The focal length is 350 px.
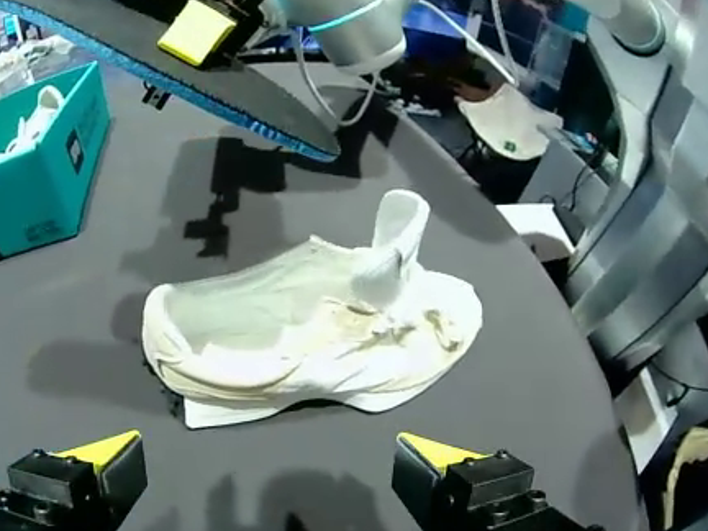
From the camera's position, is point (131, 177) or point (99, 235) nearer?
point (99, 235)

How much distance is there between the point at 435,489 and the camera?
7.9 cm

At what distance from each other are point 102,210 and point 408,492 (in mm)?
467

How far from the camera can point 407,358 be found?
25.9cm

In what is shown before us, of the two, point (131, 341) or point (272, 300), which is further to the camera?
point (131, 341)

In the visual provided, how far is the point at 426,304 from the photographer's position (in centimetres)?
26.0

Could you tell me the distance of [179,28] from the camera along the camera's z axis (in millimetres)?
110

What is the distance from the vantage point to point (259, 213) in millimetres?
407

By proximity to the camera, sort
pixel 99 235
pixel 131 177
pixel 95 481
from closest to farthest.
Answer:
pixel 95 481 < pixel 99 235 < pixel 131 177

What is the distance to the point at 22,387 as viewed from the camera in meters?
0.200

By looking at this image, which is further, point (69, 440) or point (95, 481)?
point (69, 440)

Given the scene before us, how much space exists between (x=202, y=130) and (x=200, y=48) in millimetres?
478

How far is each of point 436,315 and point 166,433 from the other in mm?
238

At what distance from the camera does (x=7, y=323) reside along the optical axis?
0.766 feet

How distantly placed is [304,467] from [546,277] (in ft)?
1.347

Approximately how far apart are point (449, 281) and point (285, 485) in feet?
0.728

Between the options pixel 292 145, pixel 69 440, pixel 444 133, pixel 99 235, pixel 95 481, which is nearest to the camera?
pixel 95 481

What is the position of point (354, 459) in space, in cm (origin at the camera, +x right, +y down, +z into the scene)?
(0.6, 15.3, 24.6)

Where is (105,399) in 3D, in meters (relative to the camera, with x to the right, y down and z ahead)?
(-0.209, 0.110, 0.224)

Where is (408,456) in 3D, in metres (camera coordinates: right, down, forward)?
(0.020, 0.058, 0.097)

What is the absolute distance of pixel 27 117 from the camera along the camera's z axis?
403 mm

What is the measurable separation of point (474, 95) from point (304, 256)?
12.719ft

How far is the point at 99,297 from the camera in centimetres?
28.6
